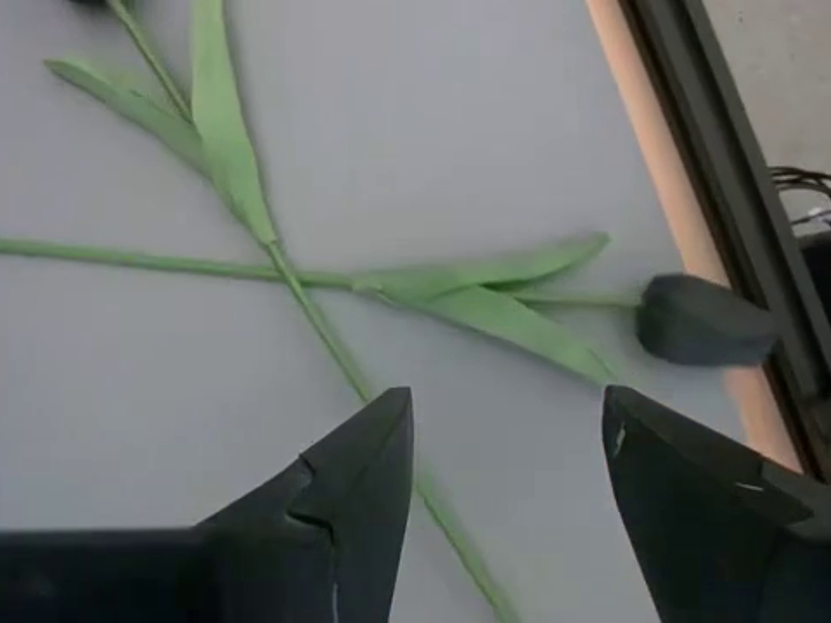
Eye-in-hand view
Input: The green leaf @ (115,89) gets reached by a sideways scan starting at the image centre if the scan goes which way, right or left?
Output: left
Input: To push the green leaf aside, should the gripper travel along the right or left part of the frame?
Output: left
